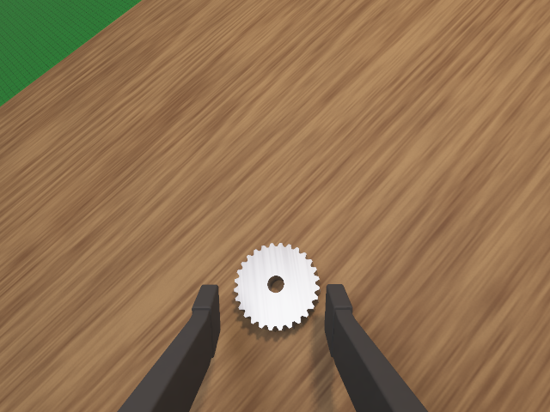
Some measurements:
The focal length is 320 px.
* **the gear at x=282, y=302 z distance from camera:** 16.0 centimeters.
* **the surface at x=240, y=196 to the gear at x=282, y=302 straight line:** 7.4 centimeters.
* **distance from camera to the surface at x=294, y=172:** 20.4 centimeters.
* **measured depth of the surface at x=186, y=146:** 23.0 centimeters.
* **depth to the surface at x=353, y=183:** 19.3 centimeters.
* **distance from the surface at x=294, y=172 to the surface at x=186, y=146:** 8.3 centimeters.
